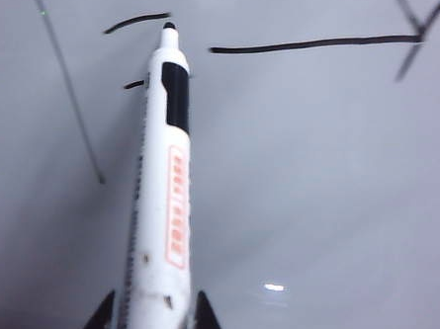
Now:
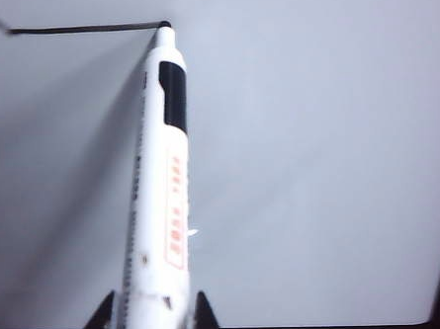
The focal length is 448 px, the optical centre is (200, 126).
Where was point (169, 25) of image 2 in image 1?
moved
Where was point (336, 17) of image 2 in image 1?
out of view
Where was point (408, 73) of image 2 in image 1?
out of view
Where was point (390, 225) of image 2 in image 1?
out of view
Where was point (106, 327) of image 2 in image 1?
on the gripper
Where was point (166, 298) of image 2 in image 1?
moved
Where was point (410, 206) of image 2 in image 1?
out of view
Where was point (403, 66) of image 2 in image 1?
out of view
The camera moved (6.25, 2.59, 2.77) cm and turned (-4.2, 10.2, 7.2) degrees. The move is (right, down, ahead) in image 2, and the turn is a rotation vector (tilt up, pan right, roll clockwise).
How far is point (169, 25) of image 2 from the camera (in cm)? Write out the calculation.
Match in image 1: it moved, so can't triangulate
Depth ≈ 16.7 cm
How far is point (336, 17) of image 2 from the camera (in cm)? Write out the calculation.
Match in image 1: out of view, so can't triangulate
Depth ≈ 16.3 cm
